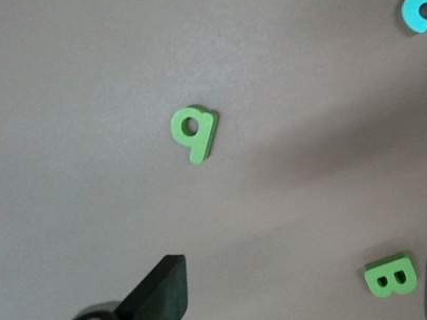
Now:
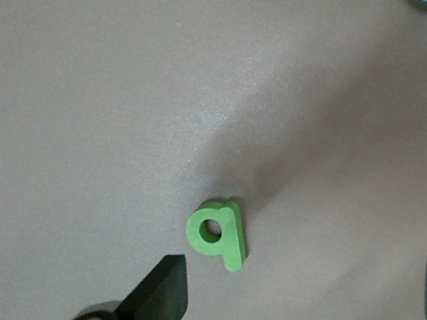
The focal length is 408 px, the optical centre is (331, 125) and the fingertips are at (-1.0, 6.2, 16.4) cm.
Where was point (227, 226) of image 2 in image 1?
[203, 128]
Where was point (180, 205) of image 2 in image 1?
[174, 99]
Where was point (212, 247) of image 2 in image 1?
[186, 139]
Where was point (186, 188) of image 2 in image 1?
[183, 88]
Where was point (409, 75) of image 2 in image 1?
[378, 74]
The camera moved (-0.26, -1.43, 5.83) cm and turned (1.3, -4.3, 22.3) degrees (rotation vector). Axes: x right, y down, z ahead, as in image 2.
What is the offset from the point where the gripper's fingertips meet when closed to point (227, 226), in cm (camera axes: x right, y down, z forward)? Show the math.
Match in image 1: (203, 128)
Lens distortion: small
Corrected for the turn = (203, 128) rotated by (-1.3, 4.3, -22.3) degrees = (247, 179)
Disparity in y = 179 − 226 = -47 px
Pixels from centre = 179 − 125 = 54 px
Depth = (focal length × move down − pixels from centre × move ahead) / disparity = (408 × (-1.43) − 54 × 5.83) / (-47) = (-583.44 − 314.82) / (-47) = -898.26 / (-47) = 19.1 cm
Right of the camera = (x − centre x) × depth / focal length = (227 − 331) × 19.1 / 408 = -4.9 cm
Down from the camera = (y − centre y) × depth / focal length = (226 − 125) × 19.1 / 408 = 4.7 cm
Offset = (right, down, depth) − fingertips = (-4.9, 4.7, 19.1) − (-1.0, 6.2, 16.4) = (-3.9, -1.5, 2.7) cm
Would the fingertips close on that exact spot? no
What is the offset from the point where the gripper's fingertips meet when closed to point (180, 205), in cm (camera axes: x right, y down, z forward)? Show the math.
Match in image 1: (174, 99)
Lens distortion: small
Corrected for the turn = (174, 99) rotated by (-1.3, 4.3, -22.3) degrees = (211, 163)
Disparity in y = 163 − 205 = -42 px
Pixels from centre = 163 − 125 = 38 px
Depth = (focal length × move down − pixels from centre × move ahead) / disparity = (408 × (-1.43) − 38 × 5.83) / (-42) = (-583.44 − 221.54) / (-42) = -804.98 / (-42) = 19.2 cm
Right of the camera = (x − centre x) × depth / focal length = (180 − 331) × 19.2 / 408 = -7.1 cm
Down from the camera = (y − centre y) × depth / focal length = (205 − 125) × 19.2 / 408 = 3.8 cm
Offset = (right, down, depth) − fingertips = (-7.1, 3.8, 19.2) − (-1.0, 6.2, 16.4) = (-6.1, -2.4, 2.8) cm
Would the fingertips close on that exact spot? no
